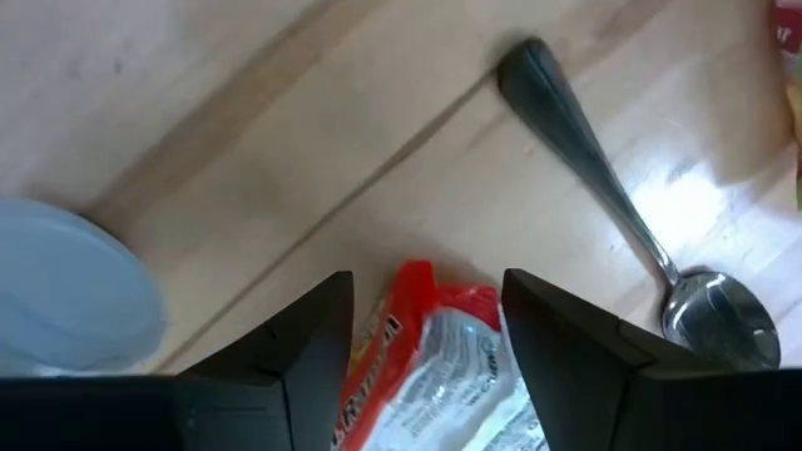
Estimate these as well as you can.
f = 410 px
Sweeping across the image from its left edge, which of the red-and-white packet seen at (x=432, y=368) or the spoon seen at (x=602, y=188) would the gripper draw level with first? the red-and-white packet
Measuring horizontal pixel position from the image's left edge, is the spoon seen at (x=602, y=188) nearer to that edge than the red-and-white packet seen at (x=432, y=368)? no
If y increases upward from the bottom of the image, is the y of the spoon seen at (x=602, y=188) minus the y of the red-and-white packet seen at (x=432, y=368) negative or positive? positive
